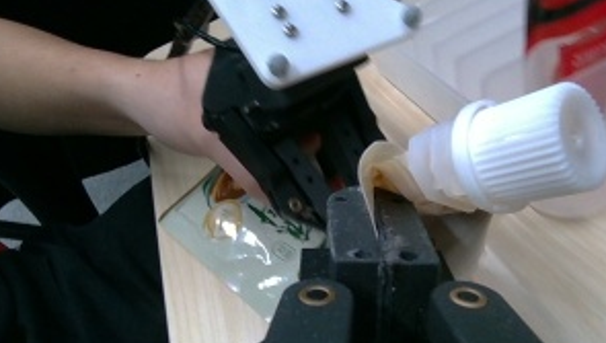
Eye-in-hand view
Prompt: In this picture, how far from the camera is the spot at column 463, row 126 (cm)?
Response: 8.6

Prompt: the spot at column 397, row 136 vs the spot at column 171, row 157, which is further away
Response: spot at column 171, row 157

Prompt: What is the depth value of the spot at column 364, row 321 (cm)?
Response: 7.6

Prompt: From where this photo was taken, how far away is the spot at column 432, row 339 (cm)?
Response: 6.7

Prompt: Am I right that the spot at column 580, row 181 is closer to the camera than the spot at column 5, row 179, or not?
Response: yes

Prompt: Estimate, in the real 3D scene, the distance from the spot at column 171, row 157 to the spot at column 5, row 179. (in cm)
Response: 25.1

